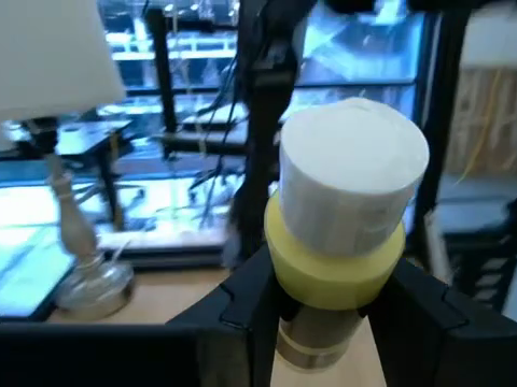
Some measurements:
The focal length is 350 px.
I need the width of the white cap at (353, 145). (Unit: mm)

24 mm.

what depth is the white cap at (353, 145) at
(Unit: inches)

2.4 in.

